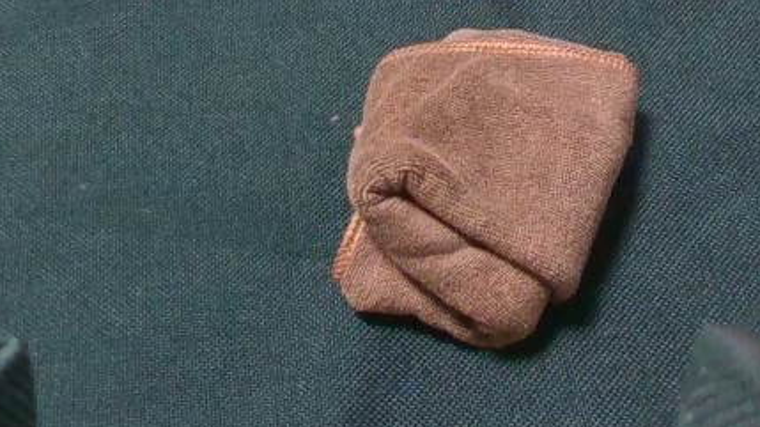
I need the width of the rag at (489, 183).
Answer:
8.8cm
